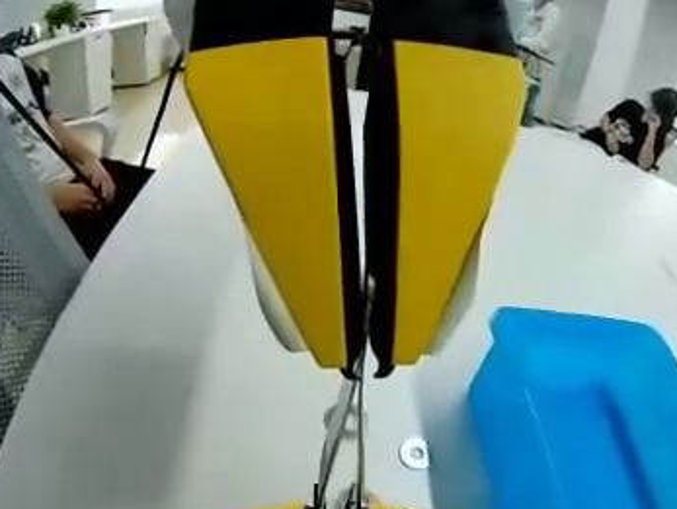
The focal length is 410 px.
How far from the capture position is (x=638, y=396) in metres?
0.183

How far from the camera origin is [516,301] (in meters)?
0.273

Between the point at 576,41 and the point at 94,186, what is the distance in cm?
467.3

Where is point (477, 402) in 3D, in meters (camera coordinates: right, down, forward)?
(0.068, 0.071, 0.185)

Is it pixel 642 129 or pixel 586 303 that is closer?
pixel 586 303

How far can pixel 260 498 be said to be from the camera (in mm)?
141

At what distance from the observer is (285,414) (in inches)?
6.95

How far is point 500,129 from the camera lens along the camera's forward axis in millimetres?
54

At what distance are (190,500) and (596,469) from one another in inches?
7.82

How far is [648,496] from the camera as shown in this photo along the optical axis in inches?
5.72

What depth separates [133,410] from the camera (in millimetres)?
164

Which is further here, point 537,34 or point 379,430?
point 537,34

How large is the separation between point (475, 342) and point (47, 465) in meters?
0.238

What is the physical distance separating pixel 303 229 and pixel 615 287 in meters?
0.370

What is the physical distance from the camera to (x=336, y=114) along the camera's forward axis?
0.179ft

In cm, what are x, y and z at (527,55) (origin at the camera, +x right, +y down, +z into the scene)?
(89.5, -100.1, 169.3)

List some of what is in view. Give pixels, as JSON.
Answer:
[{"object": "thin metal tweezers", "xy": [326, 463]}]

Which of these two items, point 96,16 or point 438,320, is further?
point 96,16
